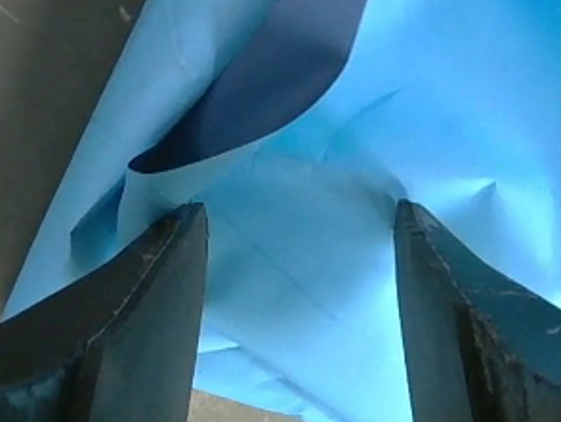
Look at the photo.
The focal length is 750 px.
**Please report the distance between the lens and point x=308, y=42. Answer in a sentence.**
The distance between the lens and point x=308, y=42 is 116mm.

**How far is point x=512, y=380 from me, looking through this camera? Answer in a sentence.**
The range from the camera to point x=512, y=380 is 70mm.

**Point x=218, y=193 — depth? Answer in a sentence.**
Point x=218, y=193 is at a depth of 143mm.

**Is the camera more than 70mm away from point x=516, y=300?**
Yes

